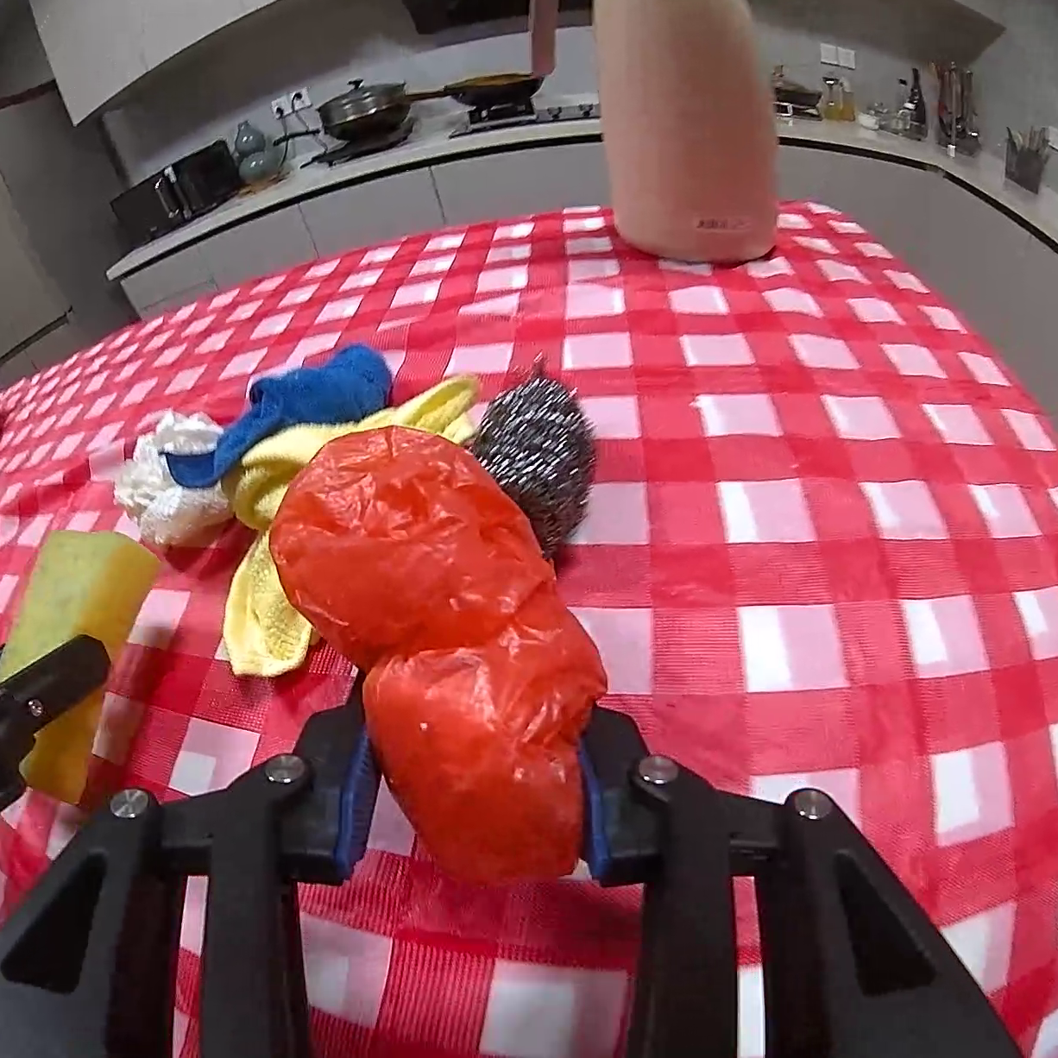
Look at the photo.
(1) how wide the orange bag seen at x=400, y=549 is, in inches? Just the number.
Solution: 1.6
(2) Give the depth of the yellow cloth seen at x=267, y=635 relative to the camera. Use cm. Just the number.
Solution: 17.3
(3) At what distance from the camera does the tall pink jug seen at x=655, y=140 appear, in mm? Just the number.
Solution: 253
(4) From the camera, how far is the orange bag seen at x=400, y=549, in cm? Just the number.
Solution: 9.7
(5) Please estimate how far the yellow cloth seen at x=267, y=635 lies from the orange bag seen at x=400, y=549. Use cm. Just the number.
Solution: 10.0
